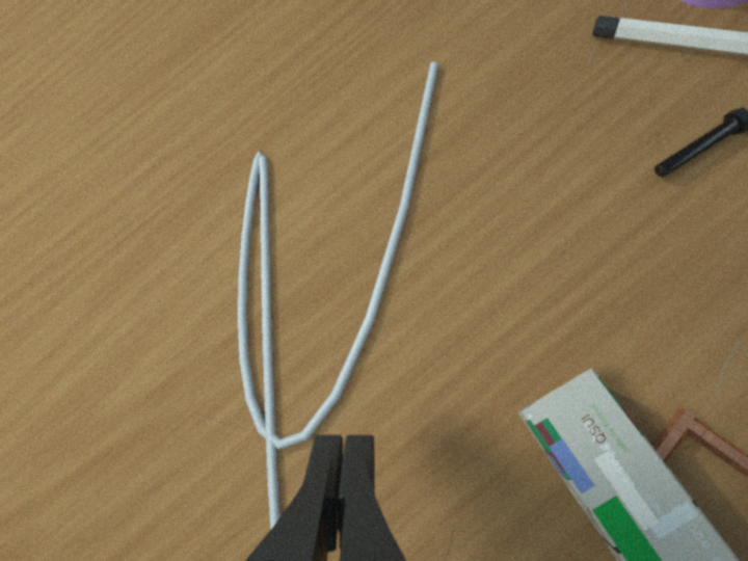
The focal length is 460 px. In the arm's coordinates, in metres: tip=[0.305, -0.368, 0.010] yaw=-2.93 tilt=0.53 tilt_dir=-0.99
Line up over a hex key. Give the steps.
Hex key: at (702, 436)
Going straight down, the gripper lands at: (380, 448)
Gap right in the picture ≈ 0.115 m
Gap up in the picture ≈ 0.004 m
Picture right, in the arm's axes = (cos(yaw), sin(yaw)) = (cos(-2.93), sin(-2.93)) = (-0.978, -0.210)
Picture up, in the arm's axes = (-sin(yaw), cos(yaw)) = (0.210, -0.978)
Move = gap right * picture right + gap up * picture up = 0.115 * (-0.978, -0.210) + 0.004 * (0.210, -0.978) = (-0.112, -0.028) m
New position = tip + move = (0.305, -0.368) + (-0.112, -0.028) = (0.193, -0.396) m
Distance to move = sqrt((-0.112)^2 + (-0.028)^2) = 0.115 m
Lined up before the move (within 0.02 m)? 0.115 >= 0.02, so no
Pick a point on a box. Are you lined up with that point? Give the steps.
Box: at (620, 476)
Going straight down, the gripper lands at: (380, 448)
Gap right in the picture ≈ 0.083 m
Gap up in the picture ≈ -0.008 m
Picture right, in the arm's axes = (cos(yaw), sin(yaw)) = (cos(-2.93), sin(-2.93)) = (-0.978, -0.210)
Picture up, in the arm's axes = (-sin(yaw), cos(yaw)) = (0.210, -0.978)
Move = gap right * picture right + gap up * picture up = 0.083 * (-0.978, -0.210) + (-0.008) * (0.210, -0.978) = (-0.083, -0.010) m
New position = tip + move = (0.305, -0.368) + (-0.083, -0.010) = (0.222, -0.378) m
Distance to move = sqrt((-0.083)^2 + (-0.010)^2) = 0.084 m
Lined up (within 0.02 m)? 0.084 >= 0.02, so no
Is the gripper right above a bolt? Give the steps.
Bolt: at (709, 139)
Going straight down, the gripper lands at: (380, 448)
Gap right in the picture ≈ 0.139 m
Gap up in the picture ≈ 0.118 m
Picture right, in the arm's axes = (cos(yaw), sin(yaw)) = (cos(-2.93), sin(-2.93)) = (-0.978, -0.210)
Picture up, in the arm's axes = (-sin(yaw), cos(yaw)) = (0.210, -0.978)
Move = gap right * picture right + gap up * picture up = 0.139 * (-0.978, -0.210) + 0.118 * (0.210, -0.978) = (-0.111, -0.145) m
New position = tip + move = (0.305, -0.368) + (-0.111, -0.145) = (0.194, -0.513) m
Distance to move = sqrt((-0.111)^2 + (-0.145)^2) = 0.183 m
Lined up (within 0.02 m)? 0.183 >= 0.02, so no
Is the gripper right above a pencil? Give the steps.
Pencil: at (671, 35)
Going straight down, the gripper lands at: (380, 448)
Gap right in the picture ≈ 0.135 m
Gap up in the picture ≈ 0.172 m
Picture right, in the arm's axes = (cos(yaw), sin(yaw)) = (cos(-2.93), sin(-2.93)) = (-0.978, -0.210)
Picture up, in the arm's axes = (-sin(yaw), cos(yaw)) = (0.210, -0.978)
Move = gap right * picture right + gap up * picture up = 0.135 * (-0.978, -0.210) + 0.172 * (0.210, -0.978) = (-0.096, -0.197) m
New position = tip + move = (0.305, -0.368) + (-0.096, -0.197) = (0.209, -0.565) m
Distance to move = sqrt((-0.096)^2 + (-0.197)^2) = 0.219 m
Lined up (within 0.02 m)? 0.219 >= 0.02, so no
